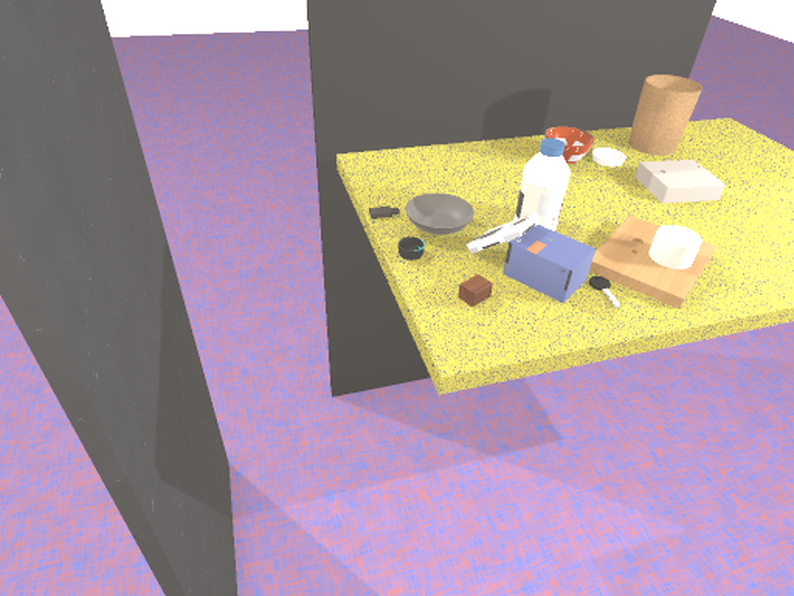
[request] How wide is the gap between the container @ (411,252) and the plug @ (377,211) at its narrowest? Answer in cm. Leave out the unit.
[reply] 7.4
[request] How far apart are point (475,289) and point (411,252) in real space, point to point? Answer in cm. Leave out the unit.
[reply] 11.0
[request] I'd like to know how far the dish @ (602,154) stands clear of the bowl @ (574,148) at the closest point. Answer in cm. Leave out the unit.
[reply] 1.5
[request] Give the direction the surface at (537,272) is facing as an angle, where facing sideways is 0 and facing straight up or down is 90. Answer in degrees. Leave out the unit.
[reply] 0
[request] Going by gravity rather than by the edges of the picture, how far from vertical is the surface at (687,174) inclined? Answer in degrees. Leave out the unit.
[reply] 90
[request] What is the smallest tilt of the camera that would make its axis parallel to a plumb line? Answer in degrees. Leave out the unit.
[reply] 51
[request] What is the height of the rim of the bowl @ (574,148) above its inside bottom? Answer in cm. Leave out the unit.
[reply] 3.0
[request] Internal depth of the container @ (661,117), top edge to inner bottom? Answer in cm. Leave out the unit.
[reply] 10.8
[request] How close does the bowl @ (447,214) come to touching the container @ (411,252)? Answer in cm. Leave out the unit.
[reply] 1.8
